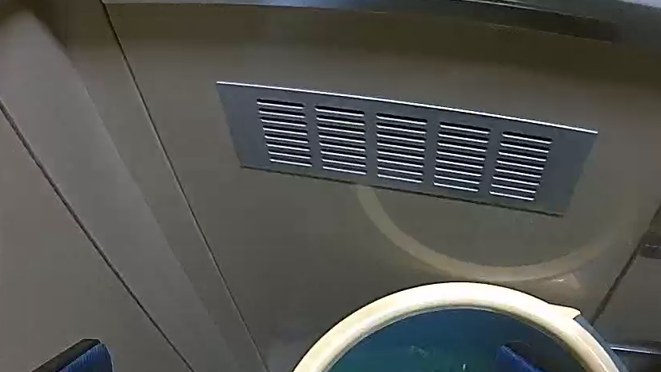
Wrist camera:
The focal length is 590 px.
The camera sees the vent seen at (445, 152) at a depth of 36.9 cm.
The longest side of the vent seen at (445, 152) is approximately 23.7 cm.
